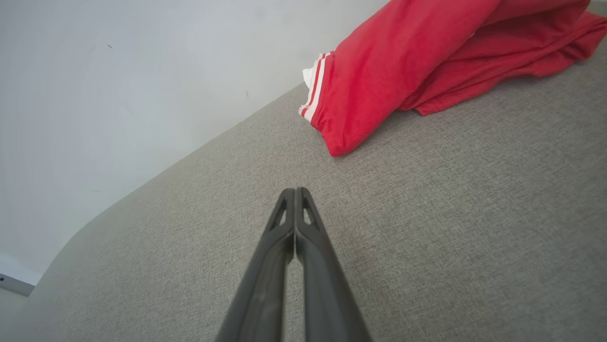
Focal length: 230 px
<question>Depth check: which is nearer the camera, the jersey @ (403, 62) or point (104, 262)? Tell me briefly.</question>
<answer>From the camera's viewpoint, the closer of the jersey @ (403, 62) and point (104, 262) is the jersey @ (403, 62).</answer>
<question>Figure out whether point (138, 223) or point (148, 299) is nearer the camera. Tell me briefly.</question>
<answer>In the depth comparison of point (148, 299) and point (138, 223), the closer one is point (148, 299).</answer>
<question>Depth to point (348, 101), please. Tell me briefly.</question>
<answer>The depth of point (348, 101) is 19.4 centimeters.</answer>
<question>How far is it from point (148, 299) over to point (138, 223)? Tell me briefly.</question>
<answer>A straight line from point (148, 299) to point (138, 223) would be 14.3 centimeters long.</answer>
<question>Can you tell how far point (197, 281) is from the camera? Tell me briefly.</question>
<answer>Relative to the camera, point (197, 281) sits at a depth of 19.5 centimeters.</answer>
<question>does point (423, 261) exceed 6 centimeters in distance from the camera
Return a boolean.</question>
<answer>true</answer>
